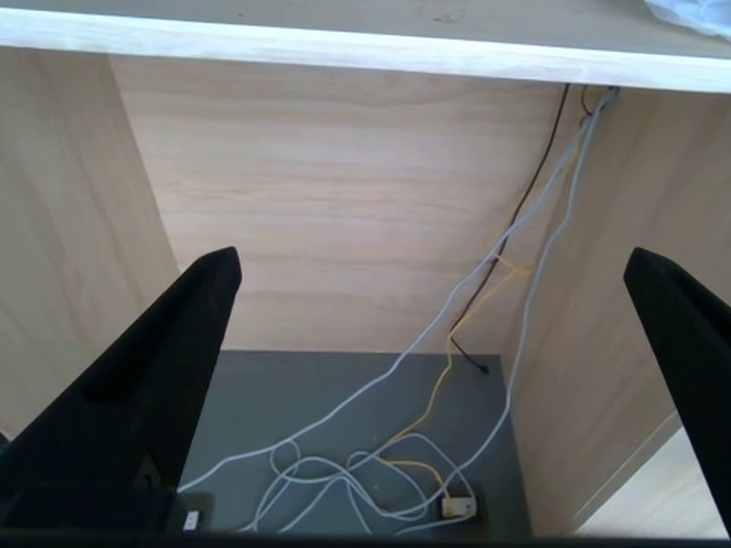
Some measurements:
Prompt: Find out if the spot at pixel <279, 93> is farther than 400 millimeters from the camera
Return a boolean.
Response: True

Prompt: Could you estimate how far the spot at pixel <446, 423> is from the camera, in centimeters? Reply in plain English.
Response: Along the camera's viewing axis, the spot at pixel <446, 423> is 113.3 centimeters out.

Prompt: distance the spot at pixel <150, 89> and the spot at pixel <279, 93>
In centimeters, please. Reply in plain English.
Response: Taking depth into account, the spot at pixel <150, 89> and the spot at pixel <279, 93> are 19.2 centimeters apart.

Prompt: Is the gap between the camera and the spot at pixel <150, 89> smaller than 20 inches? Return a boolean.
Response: False

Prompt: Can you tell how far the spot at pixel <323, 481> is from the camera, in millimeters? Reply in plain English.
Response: The estimated depth of the spot at pixel <323, 481> from the camera is 1062 millimeters.

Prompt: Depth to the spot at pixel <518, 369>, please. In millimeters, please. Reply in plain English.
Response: The estimated depth of the spot at pixel <518, 369> from the camera is 1105 millimeters.

